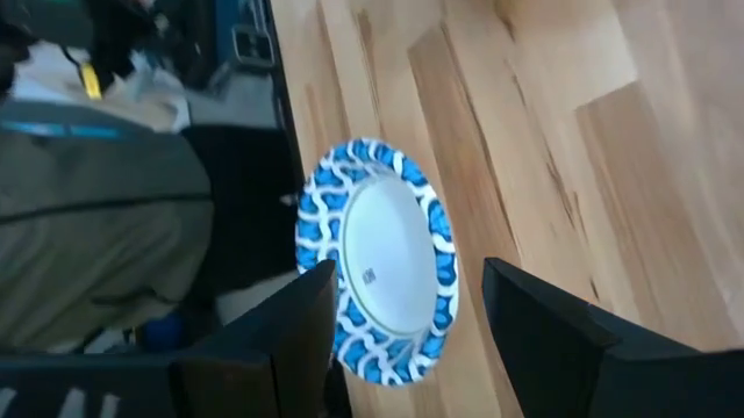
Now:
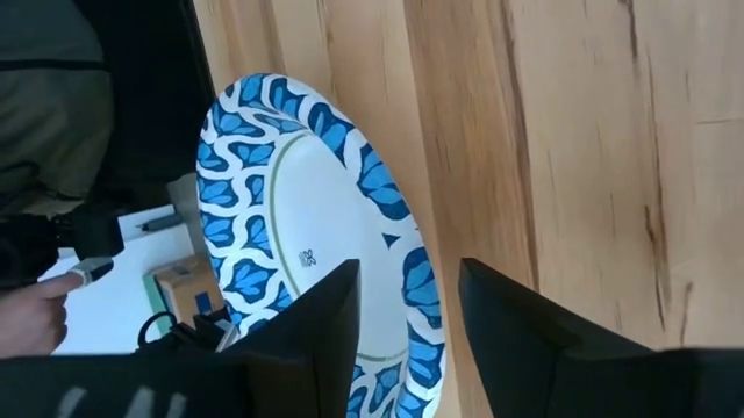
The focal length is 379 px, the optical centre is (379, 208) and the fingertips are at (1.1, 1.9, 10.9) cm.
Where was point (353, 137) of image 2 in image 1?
[397, 154]
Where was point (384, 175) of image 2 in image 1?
[414, 168]
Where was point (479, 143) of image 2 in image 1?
[465, 157]
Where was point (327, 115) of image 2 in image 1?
[383, 148]
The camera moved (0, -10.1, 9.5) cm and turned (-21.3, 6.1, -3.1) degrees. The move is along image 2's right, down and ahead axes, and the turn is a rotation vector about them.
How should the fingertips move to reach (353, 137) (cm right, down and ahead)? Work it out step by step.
Same point in image 1: (397, 154)
Lens distortion: small
Without the rotation = (397, 154) rotated by (21.3, -6.1, 3.1) degrees = (363, -6)
Parallax in y = -6 - 137 = -143 px
Pixels from centre = -6 - 208 = -214 px
Depth = (focal length * move down - pixels from centre * move ahead) / parallax = (379 * (-10.1) - (-214) * 9.5) / (-143) = (-3827.9 - (-2033)) / (-143) = -1794.9 / (-143) = 12.6 cm
Right of the camera = (x - centre x) * depth / focal length = (353 - 379) * 12.6 / 379 = -0.9 cm
Down from the camera = (y - centre y) * depth / focal length = (137 - 208) * 12.6 / 379 = -2.4 cm
Offset = (right, down, depth) - fingertips = (-0.9, -2.4, 12.6) - (1.1, 1.9, 10.9) = (-2.0, -4.3, 1.7) cm
Between the fingers? no
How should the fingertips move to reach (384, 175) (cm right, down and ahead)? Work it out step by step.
Same point in image 1: (414, 168)
Lens distortion: small
Without the rotation = (414, 168) rotated by (21.3, -6.1, 3.1) degrees = (381, 14)
Parallax in y = 14 - 175 = -161 px
Pixels from centre = 14 - 208 = -194 px
Depth = (focal length * move down - pixels from centre * move ahead) / parallax = (379 * (-10.1) - (-194) * 9.5) / (-161) = (-3827.9 - (-1843)) / (-161) = -1984.9 / (-161) = 12.3 cm
Right of the camera = (x - centre x) * depth / focal length = (384 - 379) * 12.3 / 379 = 0.2 cm
Down from the camera = (y - centre y) * depth / focal length = (175 - 208) * 12.3 / 379 = -1.1 cm
Offset = (right, down, depth) - fingertips = (0.2, -1.1, 12.3) - (1.1, 1.9, 10.9) = (-0.9, -3.0, 1.4) cm
Between the fingers? no
